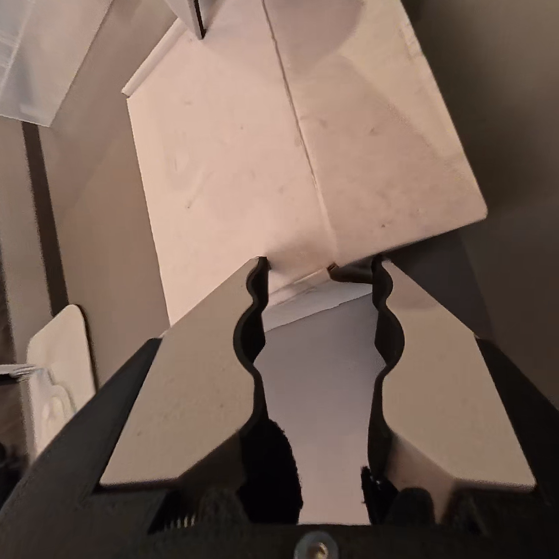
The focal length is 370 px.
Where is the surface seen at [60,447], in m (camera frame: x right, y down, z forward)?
(-0.039, 0.031, 0.070)

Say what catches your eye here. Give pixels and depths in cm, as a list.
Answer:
- box [224, 153]: 17.4 cm

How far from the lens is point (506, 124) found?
0.140 m

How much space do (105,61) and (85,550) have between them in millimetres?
420

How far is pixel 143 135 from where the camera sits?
0.218m

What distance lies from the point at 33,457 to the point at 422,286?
516mm

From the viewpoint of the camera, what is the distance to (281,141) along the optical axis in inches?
6.01

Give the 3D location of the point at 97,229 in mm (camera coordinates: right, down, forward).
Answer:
(-168, -45, 375)

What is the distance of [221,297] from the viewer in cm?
11.1

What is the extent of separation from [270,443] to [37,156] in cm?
46.4

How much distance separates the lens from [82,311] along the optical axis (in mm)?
393

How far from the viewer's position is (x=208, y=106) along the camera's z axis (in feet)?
0.601

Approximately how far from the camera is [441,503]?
5.9cm

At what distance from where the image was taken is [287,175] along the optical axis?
14.9cm
